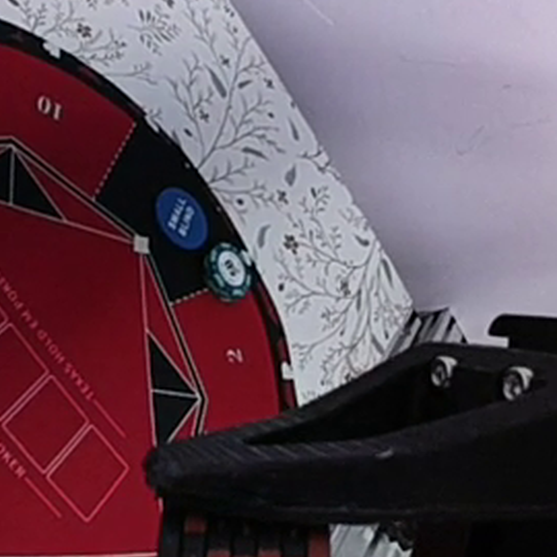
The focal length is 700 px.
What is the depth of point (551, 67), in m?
0.62
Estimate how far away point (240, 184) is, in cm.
58.4
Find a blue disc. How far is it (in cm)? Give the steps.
Pixel: (184, 221)
Edge pixels: (159, 195), (206, 242)
Apparent span = √((206 - 159)² + (242 - 195)²) = 66 px
Actual span ≈ 4.9 cm
Distance from the camera = focal length × actual span / apparent span = 700 × 4.9 / 66 = 52.0 cm
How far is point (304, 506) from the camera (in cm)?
9.1
